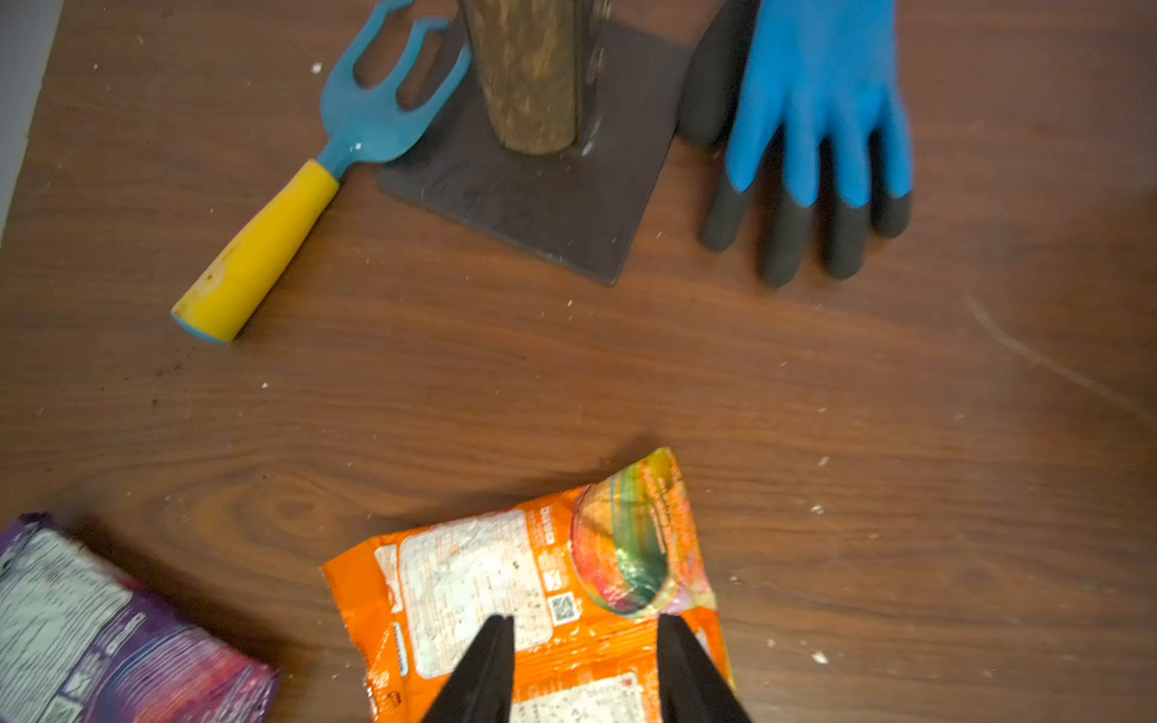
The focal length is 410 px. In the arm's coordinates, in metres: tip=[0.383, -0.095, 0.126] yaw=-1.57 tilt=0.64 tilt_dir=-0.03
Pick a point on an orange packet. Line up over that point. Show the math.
Orange packet: at (588, 561)
Spot straight below the gripper: (574, 548)
Error right in the picture ≈ 0.007 m
Error up in the picture ≈ -0.005 m
Picture right, in the arm's axes = (cos(yaw), sin(yaw)) = (cos(-1.57), sin(-1.57)) = (0.001, -1.000)
Picture up, in the arm's axes = (-sin(yaw), cos(yaw)) = (1.000, 0.001)
Move = error right · picture right + error up · picture up = 0.007 · (0.001, -1.000) + (-0.005) · (1.000, 0.001) = (-0.005, -0.007) m
New position = tip + move = (0.383, -0.095) + (-0.005, -0.007) = (0.378, -0.102) m
Distance to move = √((-0.005)² + (-0.007)²) = 0.009 m
Lined up before moving (within 0.02 m)? 0.009 < 0.02, so yes
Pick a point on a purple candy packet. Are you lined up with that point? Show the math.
Purple candy packet: at (102, 656)
Spot straight below the gripper: (574, 548)
Error right in the picture ≈ -0.210 m
Error up in the picture ≈ -0.043 m
Picture right, in the arm's axes = (cos(yaw), sin(yaw)) = (cos(-1.57), sin(-1.57)) = (0.001, -1.000)
Picture up, in the arm's axes = (-sin(yaw), cos(yaw)) = (1.000, 0.001)
Move = error right · picture right + error up · picture up = -0.210 · (0.001, -1.000) + (-0.043) · (1.000, 0.001) = (-0.043, 0.210) m
New position = tip + move = (0.383, -0.095) + (-0.043, 0.210) = (0.340, 0.115) m
Distance to move = √((-0.043)² + 0.210²) = 0.214 m
Lined up (within 0.02 m)? 0.214 ≥ 0.02, so no
